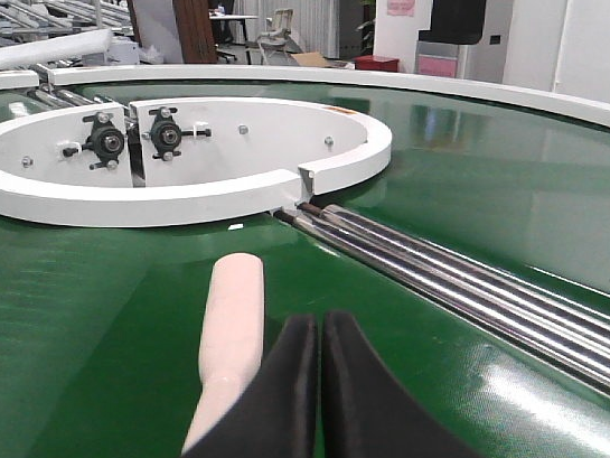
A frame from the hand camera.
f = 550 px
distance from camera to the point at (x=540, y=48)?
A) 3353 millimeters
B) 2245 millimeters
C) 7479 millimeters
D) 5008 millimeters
A
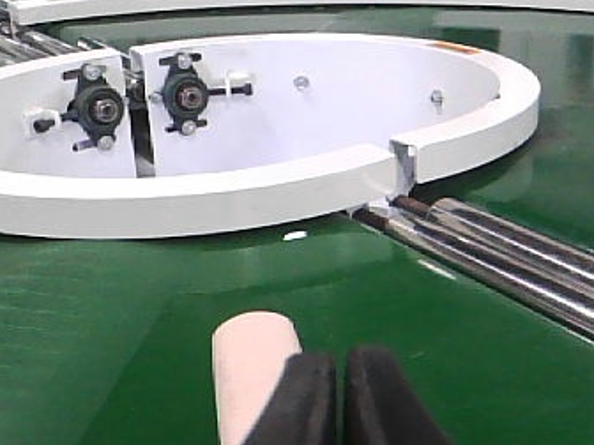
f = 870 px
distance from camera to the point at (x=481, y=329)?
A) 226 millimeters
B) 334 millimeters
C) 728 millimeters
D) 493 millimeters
D
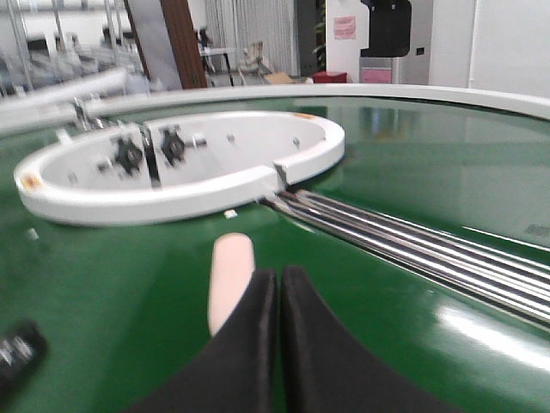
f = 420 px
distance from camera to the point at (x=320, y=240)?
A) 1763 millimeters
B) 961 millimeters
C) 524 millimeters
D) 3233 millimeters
C
